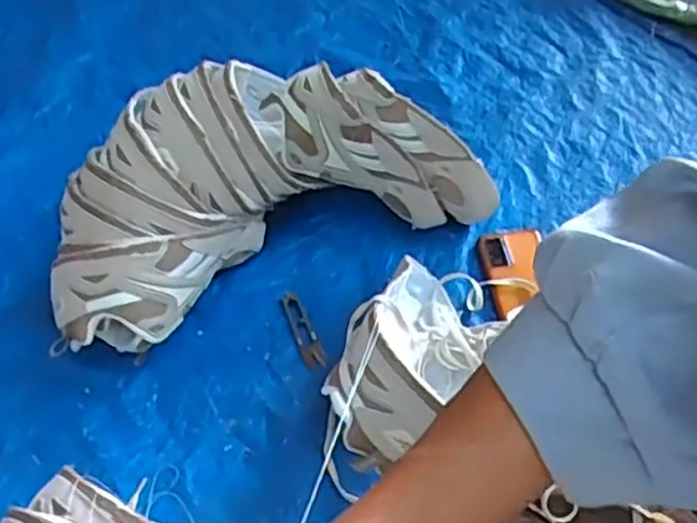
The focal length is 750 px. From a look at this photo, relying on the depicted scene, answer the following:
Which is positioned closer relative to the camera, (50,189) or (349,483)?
(349,483)

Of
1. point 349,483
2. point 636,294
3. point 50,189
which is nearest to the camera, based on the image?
point 636,294

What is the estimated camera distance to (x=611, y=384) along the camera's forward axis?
26.1 cm

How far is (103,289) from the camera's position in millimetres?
721

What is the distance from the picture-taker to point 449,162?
0.82 m

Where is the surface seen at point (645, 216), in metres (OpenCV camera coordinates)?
(0.116, -0.018, 0.291)

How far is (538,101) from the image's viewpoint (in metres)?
1.02

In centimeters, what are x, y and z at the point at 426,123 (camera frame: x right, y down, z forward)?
(8.2, -14.5, 79.0)

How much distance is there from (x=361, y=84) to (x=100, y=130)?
428 mm

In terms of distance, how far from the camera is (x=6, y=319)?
2.730 ft

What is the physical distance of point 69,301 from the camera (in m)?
0.73

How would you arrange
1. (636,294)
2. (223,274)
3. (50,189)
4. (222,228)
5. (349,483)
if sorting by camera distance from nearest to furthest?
(636,294)
(349,483)
(222,228)
(223,274)
(50,189)

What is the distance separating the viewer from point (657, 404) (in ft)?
0.87

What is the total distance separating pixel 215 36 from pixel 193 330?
0.51m

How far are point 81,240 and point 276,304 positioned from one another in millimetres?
221

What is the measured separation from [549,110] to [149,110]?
0.54 meters

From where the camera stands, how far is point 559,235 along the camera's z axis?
0.28 meters

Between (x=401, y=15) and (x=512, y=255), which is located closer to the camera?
(x=512, y=255)

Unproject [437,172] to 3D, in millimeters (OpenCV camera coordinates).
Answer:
(98, -98, 824)

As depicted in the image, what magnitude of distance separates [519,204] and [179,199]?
41.6cm

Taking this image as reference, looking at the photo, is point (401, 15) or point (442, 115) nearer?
point (442, 115)

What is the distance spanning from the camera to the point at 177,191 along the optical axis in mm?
745

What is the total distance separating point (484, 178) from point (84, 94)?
594mm
